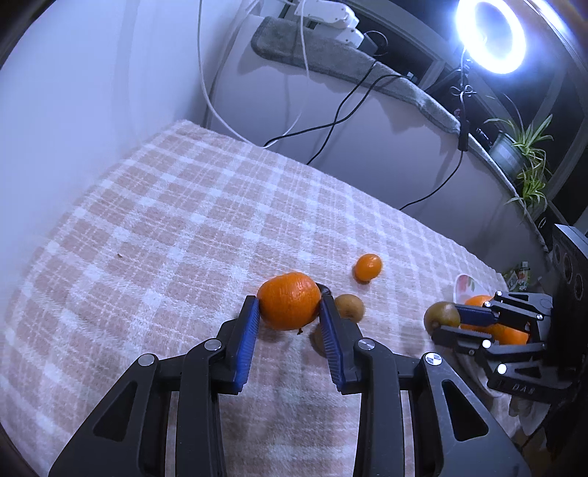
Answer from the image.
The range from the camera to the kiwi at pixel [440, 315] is one hundred forty-nine millimetres.
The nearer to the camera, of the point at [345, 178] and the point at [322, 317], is the point at [322, 317].
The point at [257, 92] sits three hundred fifty millimetres from the camera.
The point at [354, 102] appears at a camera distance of three hundred forty-eight millimetres.
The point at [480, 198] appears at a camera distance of four hundred forty millimetres.
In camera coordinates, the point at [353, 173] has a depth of four hundred sixty-two millimetres.
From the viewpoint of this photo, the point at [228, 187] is two hundred twelve millimetres away.
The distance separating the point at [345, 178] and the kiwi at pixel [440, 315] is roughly three hundred eighty-three millimetres.
